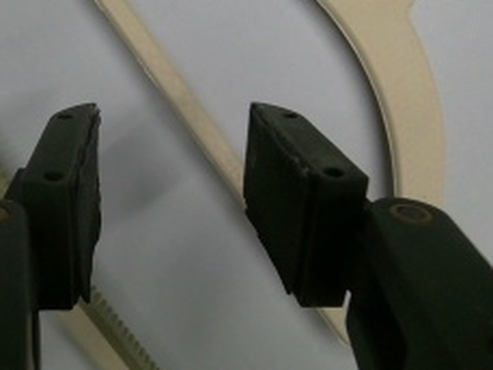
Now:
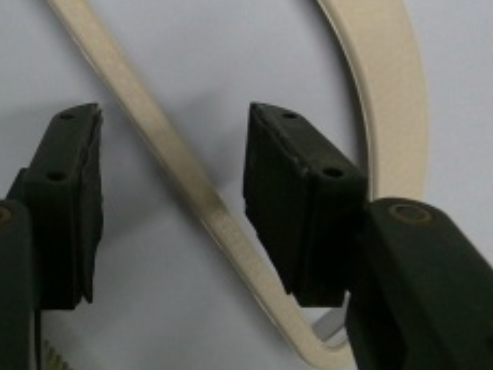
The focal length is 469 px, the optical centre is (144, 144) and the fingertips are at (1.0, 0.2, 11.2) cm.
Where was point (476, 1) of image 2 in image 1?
[481, 22]
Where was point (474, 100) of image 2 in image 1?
[487, 109]
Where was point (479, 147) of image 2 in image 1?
out of view
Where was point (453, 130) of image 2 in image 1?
[469, 136]
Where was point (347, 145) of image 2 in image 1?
[372, 150]
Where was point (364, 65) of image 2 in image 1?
[381, 77]
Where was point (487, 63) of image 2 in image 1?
out of view
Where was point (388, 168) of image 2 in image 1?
[411, 171]
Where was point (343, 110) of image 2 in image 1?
[366, 119]
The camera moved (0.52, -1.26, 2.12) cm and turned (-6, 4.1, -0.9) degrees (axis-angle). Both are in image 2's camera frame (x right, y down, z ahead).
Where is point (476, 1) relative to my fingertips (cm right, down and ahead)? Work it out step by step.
Match in image 1: (481, 22)
Lens distortion: small
Corrected for the turn = (481, 22) rotated by (6, -4.1, 0.9) degrees = (444, -20)
Disparity in x = 444 - 476 = -32 px
Pixels from centre = 444 - 144 = 300 px
Depth = (focal length * move right - pixels from centre * move ahead) / disparity = (469 * 0.52 - 300 * 2.12) / (-32) = (243.88 - 636) / (-32) = -392.12 / (-32) = 12.3 cm
Right of the camera = (x - centre x) * depth / focal length = (476 - 144) * 12.3 / 469 = 8.7 cm
Down from the camera = (y - centre y) * depth / focal length = (1 - 144) * 12.3 / 469 = -3.8 cm
From the fingertips = (right, down, depth) - fingertips = (8.7, -3.8, 12.3) - (1.0, 0.2, 11.2) = (7.7, -4.0, 1.1) cm
Between the fingers? no
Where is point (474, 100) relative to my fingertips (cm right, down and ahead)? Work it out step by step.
Match in image 1: (487, 109)
Lens distortion: small
Corrected for the turn = (487, 109) rotated by (6, -4.1, 0.9) degrees = (443, 67)
Disparity in y = 67 - 100 = -33 px
Pixels from centre = 67 - 144 = -77 px
Depth = (focal length * move down - pixels from centre * move ahead) / disparity = (469 * (-1.26) - (-77) * 2.12) / (-33) = (-590.94 - (-163.24)) / (-33) = -427.7 / (-33) = 13.0 cm
Right of the camera ≈ 9.3 cm
Down from the camera ≈ -1.3 cm
From the fingertips = (right, down, depth) - fingertips = (9.3, -1.3, 13.0) - (1.0, 0.2, 11.2) = (8.3, -1.5, 1.8) cm
Between the fingers? no
